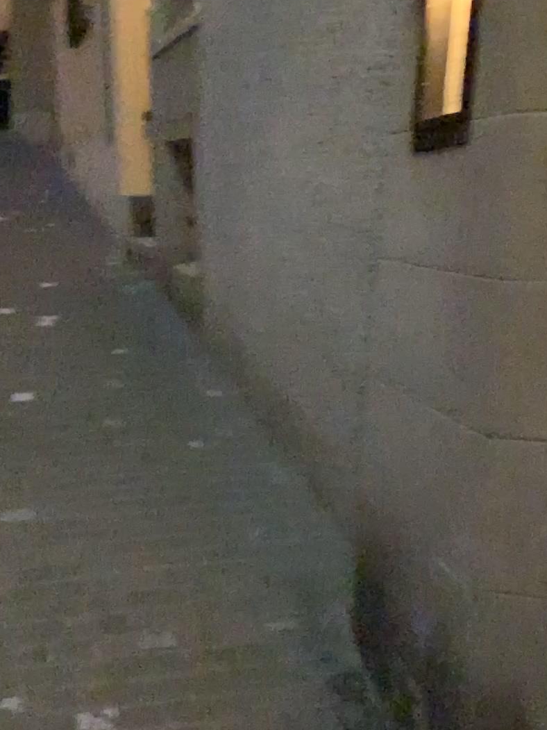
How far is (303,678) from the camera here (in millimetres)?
2781

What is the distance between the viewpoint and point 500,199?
2.06m

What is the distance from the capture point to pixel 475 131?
2.10m

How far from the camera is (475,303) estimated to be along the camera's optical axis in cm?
210

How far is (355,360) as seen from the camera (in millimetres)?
3163

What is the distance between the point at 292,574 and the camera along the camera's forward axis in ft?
10.8

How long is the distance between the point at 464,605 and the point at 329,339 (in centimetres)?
143

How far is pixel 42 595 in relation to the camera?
10.4 ft

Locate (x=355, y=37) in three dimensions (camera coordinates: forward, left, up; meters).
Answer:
(3.15, -0.23, 0.92)

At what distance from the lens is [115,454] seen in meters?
4.22

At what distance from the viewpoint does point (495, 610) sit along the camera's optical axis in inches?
82.7

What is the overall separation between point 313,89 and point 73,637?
5.92 feet

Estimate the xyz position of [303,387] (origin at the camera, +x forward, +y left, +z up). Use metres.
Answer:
(3.85, -0.10, -0.08)

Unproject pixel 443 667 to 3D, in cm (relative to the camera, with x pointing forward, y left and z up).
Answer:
(235, -37, -65)
